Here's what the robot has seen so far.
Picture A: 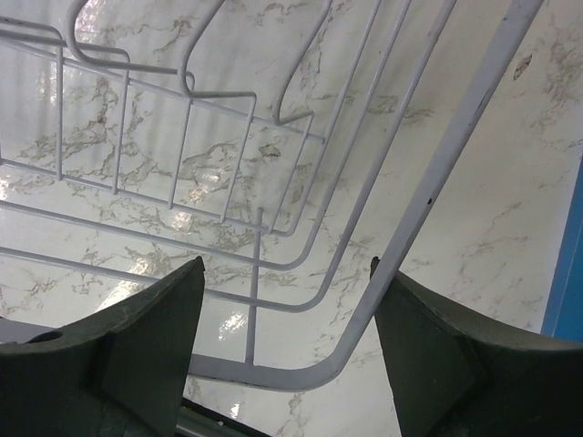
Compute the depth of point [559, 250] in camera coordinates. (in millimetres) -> Somewhere near 263 millimeters.
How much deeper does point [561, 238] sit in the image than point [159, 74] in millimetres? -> 68 millimeters behind.
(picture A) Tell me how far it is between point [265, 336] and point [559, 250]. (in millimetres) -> About 235 millimeters, straight-line.
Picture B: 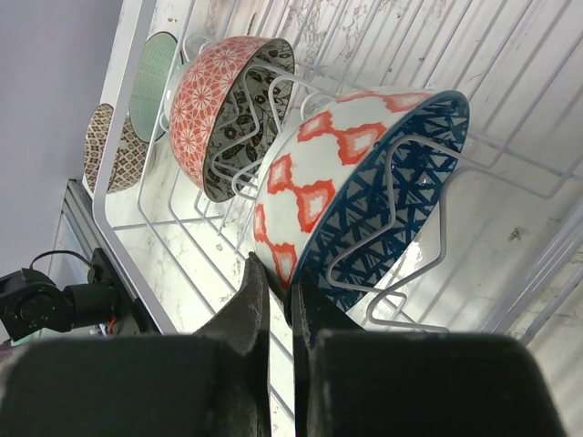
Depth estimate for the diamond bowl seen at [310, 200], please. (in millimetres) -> The diamond bowl seen at [310, 200] sits about 109 millimeters away.
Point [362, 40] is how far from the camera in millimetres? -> Maybe 268 millimeters.
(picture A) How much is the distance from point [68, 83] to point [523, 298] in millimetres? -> Somewhere around 351 millimeters.
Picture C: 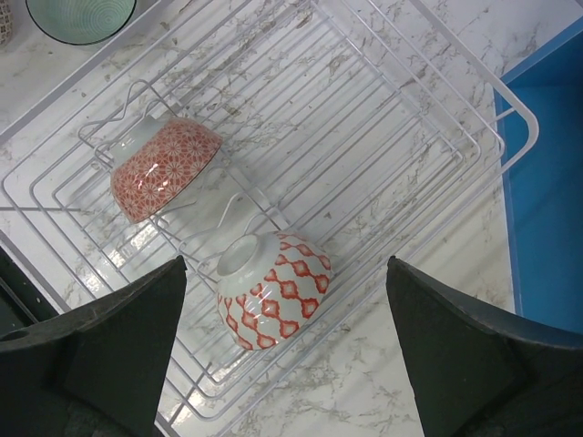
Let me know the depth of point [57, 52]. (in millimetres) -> I'd say 414 millimeters.
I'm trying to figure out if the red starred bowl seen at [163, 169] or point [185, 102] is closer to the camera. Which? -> Going with the red starred bowl seen at [163, 169].
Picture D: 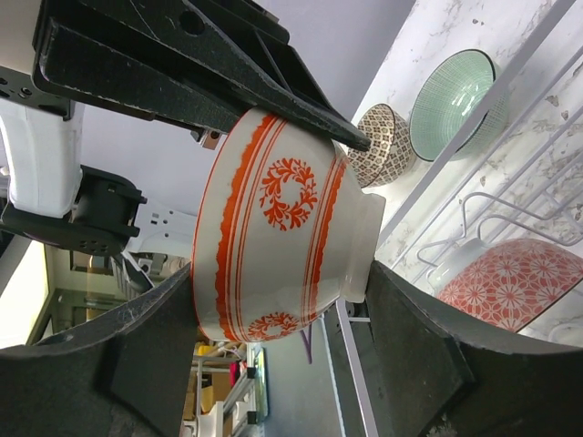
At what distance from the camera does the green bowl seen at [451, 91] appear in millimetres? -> Roughly 392 millimeters.
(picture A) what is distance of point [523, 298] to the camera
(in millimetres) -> Depth: 285 millimeters.
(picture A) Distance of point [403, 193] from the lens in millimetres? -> Estimated at 233 millimeters.
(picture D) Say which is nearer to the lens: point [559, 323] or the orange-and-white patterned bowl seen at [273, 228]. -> That would be the orange-and-white patterned bowl seen at [273, 228].
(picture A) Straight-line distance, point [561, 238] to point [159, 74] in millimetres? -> Around 293 millimeters.
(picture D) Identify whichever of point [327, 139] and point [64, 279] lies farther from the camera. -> Point [64, 279] lies farther out.
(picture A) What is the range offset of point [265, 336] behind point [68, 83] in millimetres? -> Roughly 100 millimeters.
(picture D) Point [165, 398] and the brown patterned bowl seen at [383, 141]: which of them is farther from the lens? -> The brown patterned bowl seen at [383, 141] lies farther out.
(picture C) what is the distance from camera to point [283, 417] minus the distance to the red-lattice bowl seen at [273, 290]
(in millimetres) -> I'd say 114 millimeters.
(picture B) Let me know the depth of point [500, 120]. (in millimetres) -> I'd estimate 206 millimeters.
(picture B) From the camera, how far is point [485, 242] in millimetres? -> Roughly 210 millimeters from the viewpoint.
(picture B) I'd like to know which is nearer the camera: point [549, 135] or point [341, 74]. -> Should be point [549, 135].
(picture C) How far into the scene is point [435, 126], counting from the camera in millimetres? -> The depth is 408 millimeters.
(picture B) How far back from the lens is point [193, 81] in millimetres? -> 199 millimeters.
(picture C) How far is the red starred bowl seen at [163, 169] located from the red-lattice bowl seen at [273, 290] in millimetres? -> Looks like 130 millimeters.
